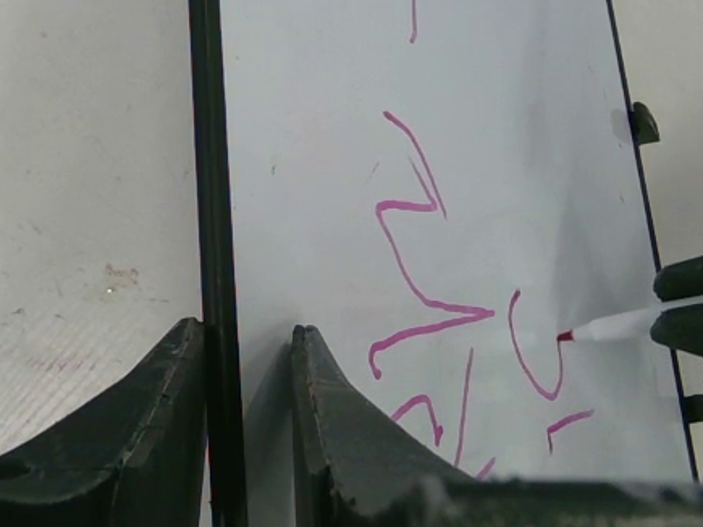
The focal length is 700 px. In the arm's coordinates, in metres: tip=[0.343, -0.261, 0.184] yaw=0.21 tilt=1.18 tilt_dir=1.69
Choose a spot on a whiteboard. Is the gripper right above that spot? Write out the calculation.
Whiteboard: pixel (435, 185)
Where the gripper would land: (248, 338)
Error right in the image: about 0.058 m
Error up in the image: about 0.051 m
Image right, in the arm's axes = (cos(yaw), sin(yaw)) = (cos(0.21), sin(0.21)) = (0.978, 0.208)
Image up, in the arm's axes = (-sin(yaw), cos(yaw)) = (-0.208, 0.978)
Move = error right * image right + error up * image up = 0.058 * (0.978, 0.208) + 0.051 * (-0.208, 0.978) = (0.046, 0.062) m
Target = tip + move = (0.343, -0.261) + (0.046, 0.062) = (0.389, -0.199) m
Distance to move = sqrt(0.046^2 + 0.062^2) = 0.077 m
Lined up (within 0.02 m)? 0.077 >= 0.02, so no
